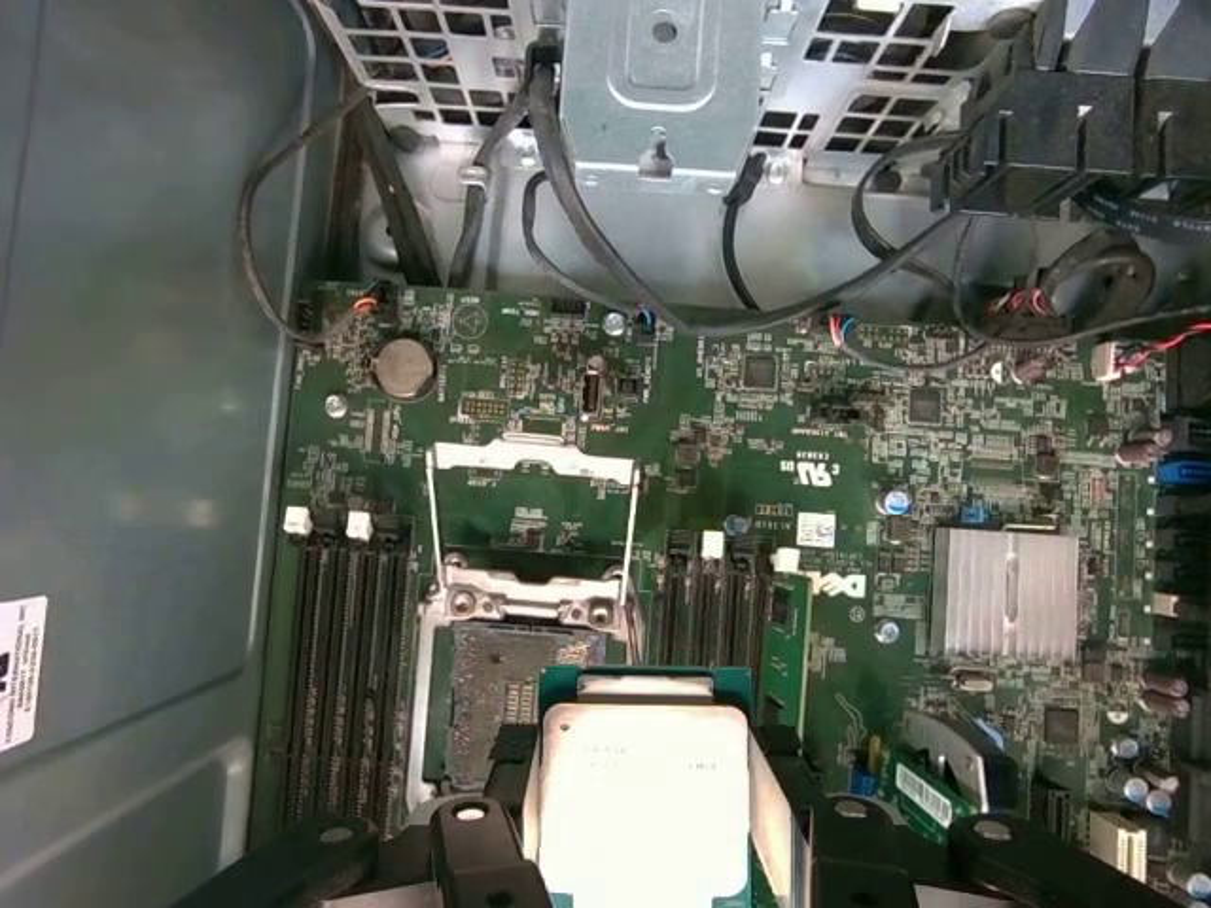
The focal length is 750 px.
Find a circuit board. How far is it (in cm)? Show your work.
Position in the image: (808, 462)
Endpoints: (275, 565), (1150, 561)
Size in the image = √((1150 − 275)² + (565 − 561)²) = 875 px
Real size ≈ 29.9 cm
Depth = focal length × real size ÷ size in the image = 750 × 29.9 ÷ 875 = 25.6 cm
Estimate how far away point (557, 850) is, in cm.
15.0
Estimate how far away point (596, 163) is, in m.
0.182
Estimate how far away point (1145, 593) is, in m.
0.254
